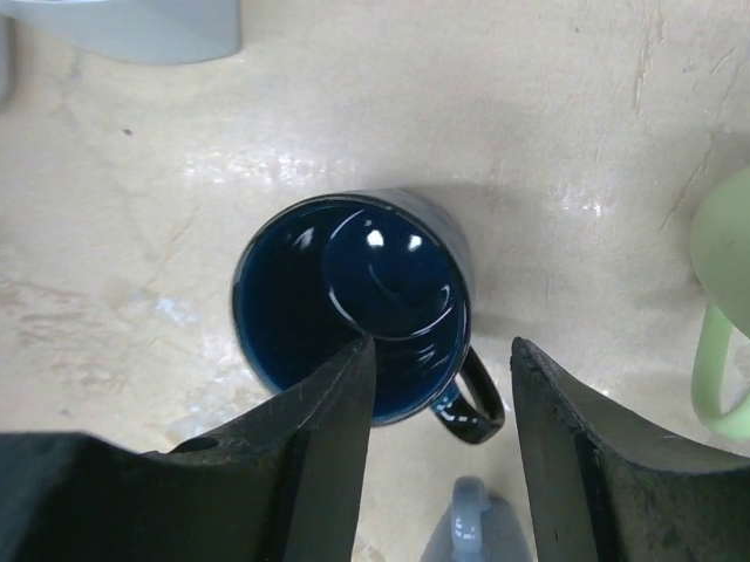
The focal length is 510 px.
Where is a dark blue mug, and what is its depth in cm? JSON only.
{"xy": [355, 264], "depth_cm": 26.4}
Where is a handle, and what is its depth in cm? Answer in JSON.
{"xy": [742, 424], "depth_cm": 17.7}
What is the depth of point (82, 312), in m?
0.293
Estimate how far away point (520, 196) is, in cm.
25.2
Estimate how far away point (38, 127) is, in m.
0.270
